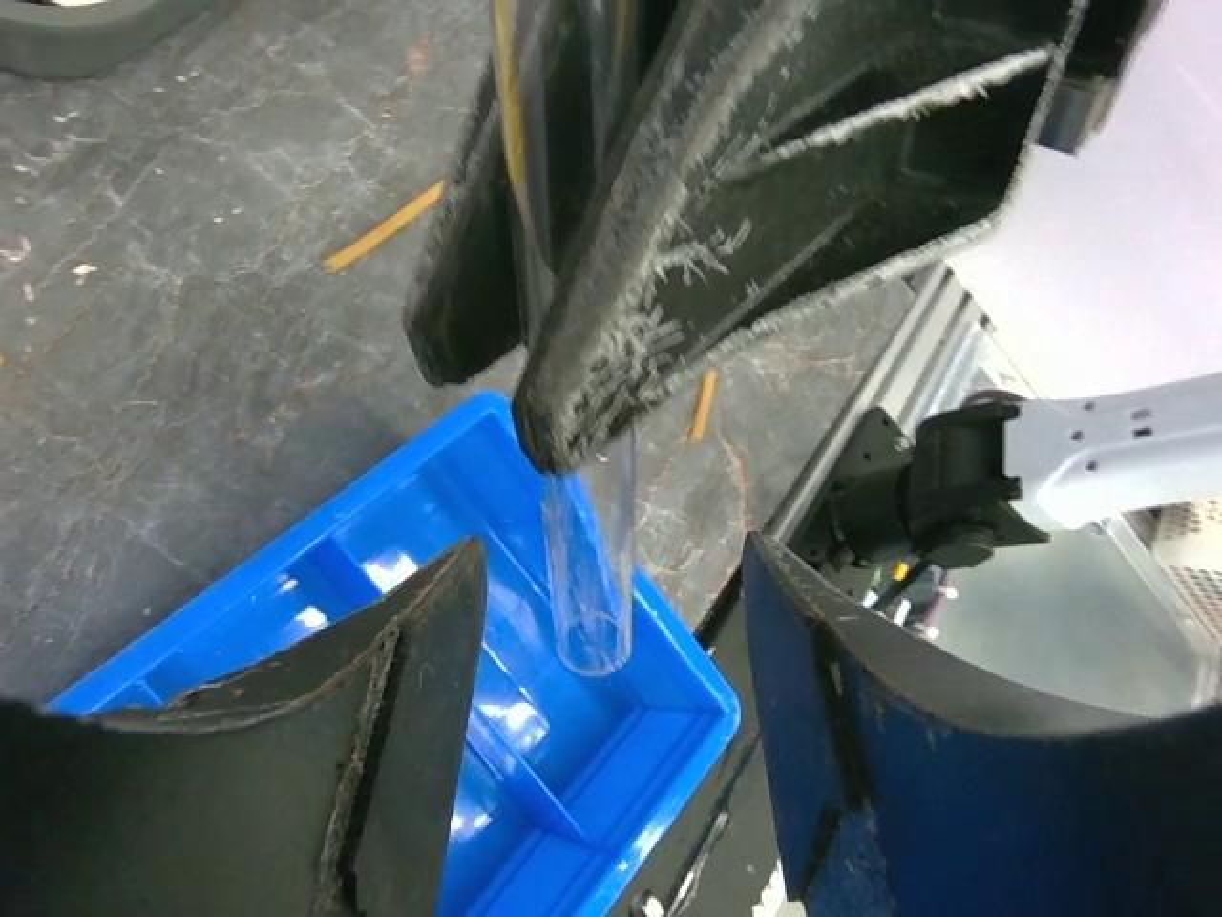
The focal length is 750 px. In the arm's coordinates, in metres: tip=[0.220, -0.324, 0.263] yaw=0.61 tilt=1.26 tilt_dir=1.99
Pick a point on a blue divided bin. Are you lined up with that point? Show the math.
Blue divided bin: pixel (583, 768)
Going straight down, the gripper lands at: (352, 649)
Error right in the image ≈ 0.124 m
Error up in the image ≈ -0.057 m
Image right, in the arm's axes = (cos(yaw), sin(yaw)) = (cos(0.61), sin(0.61)) = (0.820, 0.573)
Image up, in the arm's axes = (-sin(yaw), cos(yaw)) = (-0.573, 0.820)
Move = error right * image right + error up * image up = 0.124 * (0.820, 0.573) + (-0.057) * (-0.573, 0.820) = (0.134, 0.024) m
Target = tip + move = (0.220, -0.324) + (0.134, 0.024) = (0.354, -0.300) m
Distance to move = sqrt(0.134^2 + 0.024^2) = 0.136 m
Lined up (within 0.02 m)? 0.136 >= 0.02, so no
